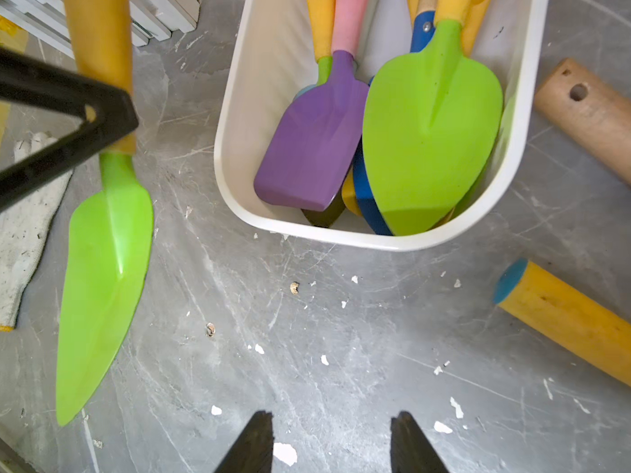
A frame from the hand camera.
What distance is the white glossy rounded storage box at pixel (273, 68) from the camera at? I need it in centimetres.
About 21.3 cm
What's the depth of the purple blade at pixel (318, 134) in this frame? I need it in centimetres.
About 19.9 cm
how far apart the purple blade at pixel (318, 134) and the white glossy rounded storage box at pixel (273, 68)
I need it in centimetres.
About 6.0 cm
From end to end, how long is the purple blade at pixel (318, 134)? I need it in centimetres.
About 10.0 cm
